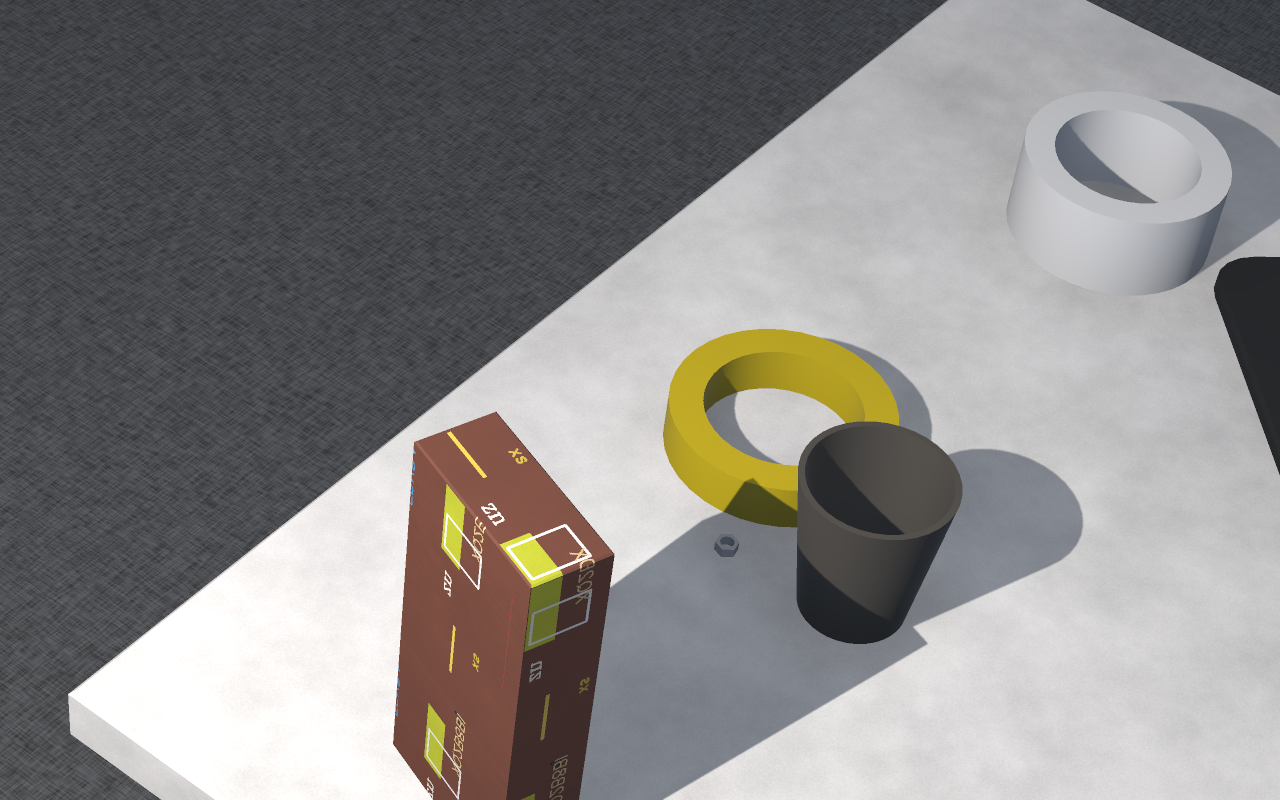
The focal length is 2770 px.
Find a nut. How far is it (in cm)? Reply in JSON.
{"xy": [728, 541], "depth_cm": 125.6}
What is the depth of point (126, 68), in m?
2.822
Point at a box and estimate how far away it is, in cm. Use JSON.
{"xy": [497, 622], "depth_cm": 102.0}
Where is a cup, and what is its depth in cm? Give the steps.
Location: (877, 498)
Edge pixels: (877, 641), (881, 422)
Size in the image = √((881 − 877)² + (641 − 422)²) = 219 px
Real size ≈ 9.6 cm
Depth = focal length × real size / size in the image = 2770 × 9.6 / 219 = 121.4 cm
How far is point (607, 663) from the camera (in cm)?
119.9
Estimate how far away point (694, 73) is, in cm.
291.7
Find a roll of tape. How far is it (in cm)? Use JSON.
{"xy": [759, 368], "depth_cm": 132.5}
